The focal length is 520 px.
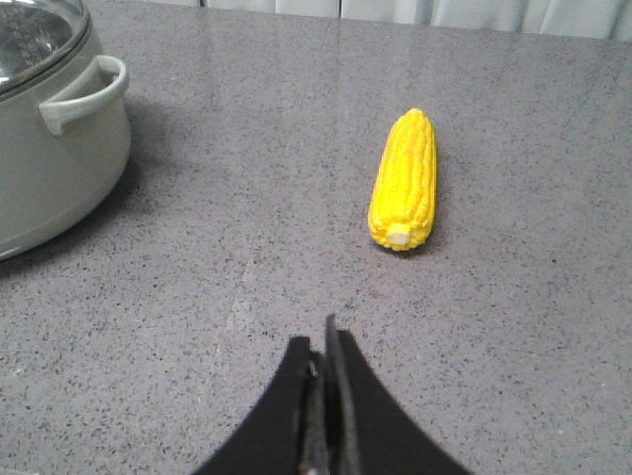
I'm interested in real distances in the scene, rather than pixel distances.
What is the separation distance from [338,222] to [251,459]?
0.377m

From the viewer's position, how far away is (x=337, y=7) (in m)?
0.721

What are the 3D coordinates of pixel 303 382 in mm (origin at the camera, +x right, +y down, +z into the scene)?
(-2, 25, 91)

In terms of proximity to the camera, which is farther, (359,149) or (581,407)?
(359,149)

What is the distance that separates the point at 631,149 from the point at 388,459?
0.553 m

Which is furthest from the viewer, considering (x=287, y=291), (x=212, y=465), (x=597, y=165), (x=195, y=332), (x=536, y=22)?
(x=536, y=22)

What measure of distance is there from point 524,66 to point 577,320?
14.77 inches

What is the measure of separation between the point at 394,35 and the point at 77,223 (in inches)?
18.72

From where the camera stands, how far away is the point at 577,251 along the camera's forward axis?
0.423 m

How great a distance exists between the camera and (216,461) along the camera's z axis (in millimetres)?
70

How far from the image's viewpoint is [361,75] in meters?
0.618

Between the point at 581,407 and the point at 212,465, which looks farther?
the point at 581,407

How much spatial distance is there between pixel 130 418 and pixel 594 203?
1.337ft

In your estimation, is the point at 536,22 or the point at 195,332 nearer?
the point at 195,332

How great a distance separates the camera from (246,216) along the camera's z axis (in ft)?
1.465

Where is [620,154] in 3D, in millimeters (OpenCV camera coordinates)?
(296, -80, 514)

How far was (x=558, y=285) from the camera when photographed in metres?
0.398

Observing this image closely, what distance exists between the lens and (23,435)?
31.4 cm

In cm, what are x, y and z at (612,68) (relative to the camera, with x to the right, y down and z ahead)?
(35.5, -20.2, 63.3)

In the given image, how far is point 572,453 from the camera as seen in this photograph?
31.1cm

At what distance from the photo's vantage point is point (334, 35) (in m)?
0.689

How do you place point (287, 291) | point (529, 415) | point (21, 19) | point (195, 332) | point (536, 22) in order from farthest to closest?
point (536, 22) > point (21, 19) > point (287, 291) > point (195, 332) > point (529, 415)

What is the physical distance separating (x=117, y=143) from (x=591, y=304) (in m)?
0.385
